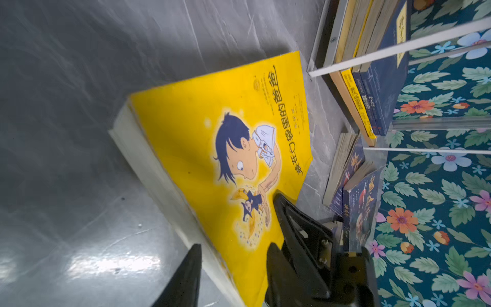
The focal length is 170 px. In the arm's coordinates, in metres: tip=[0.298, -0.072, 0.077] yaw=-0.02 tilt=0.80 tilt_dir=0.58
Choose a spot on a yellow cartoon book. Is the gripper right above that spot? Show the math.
Yellow cartoon book: at (210, 135)
Spot straight below the gripper: (210, 237)
Error right in the image ≈ 0.004 m
Error up in the image ≈ 0.062 m
Image right, in the arm's axes = (cos(yaw), sin(yaw)) = (cos(-0.02), sin(-0.02)) = (1.000, -0.020)
Image up, in the arm's axes = (-sin(yaw), cos(yaw)) = (0.020, 1.000)
Move = error right · image right + error up · image up = 0.004 · (1.000, -0.020) + 0.062 · (0.020, 1.000) = (0.005, 0.062) m
Goal = tip + move = (0.298, -0.072) + (0.005, 0.062) = (0.303, -0.010) m
Length of the move = √(0.005² + 0.062²) = 0.062 m
Lined up (within 0.02 m)? 0.062 ≥ 0.02, so no
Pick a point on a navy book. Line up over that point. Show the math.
Navy book: at (386, 74)
Spot straight below the gripper: (210, 237)
Error right in the image ≈ 0.290 m
Error up in the image ≈ 0.159 m
Image right, in the arm's axes = (cos(yaw), sin(yaw)) = (cos(-0.02), sin(-0.02)) = (1.000, -0.020)
Image up, in the arm's axes = (-sin(yaw), cos(yaw)) = (0.020, 1.000)
Move = error right · image right + error up · image up = 0.290 · (1.000, -0.020) + 0.159 · (0.020, 1.000) = (0.293, 0.153) m
Goal = tip + move = (0.298, -0.072) + (0.293, 0.153) = (0.591, 0.081) m
Length of the move = √(0.293² + 0.153²) = 0.331 m
Lined up already (within 0.02 m)? 0.331 ≥ 0.02, so no
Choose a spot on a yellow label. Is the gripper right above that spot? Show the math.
Yellow label: at (346, 74)
Spot straight below the gripper: (210, 237)
Error right in the image ≈ 0.214 m
Error up in the image ≈ 0.148 m
Image right, in the arm's axes = (cos(yaw), sin(yaw)) = (cos(-0.02), sin(-0.02)) = (1.000, -0.020)
Image up, in the arm's axes = (-sin(yaw), cos(yaw)) = (0.020, 1.000)
Move = error right · image right + error up · image up = 0.214 · (1.000, -0.020) + 0.148 · (0.020, 1.000) = (0.217, 0.144) m
Goal = tip + move = (0.298, -0.072) + (0.217, 0.144) = (0.515, 0.072) m
Length of the move = √(0.217² + 0.144²) = 0.260 m
Lined up (within 0.02 m)? 0.260 ≥ 0.02, so no
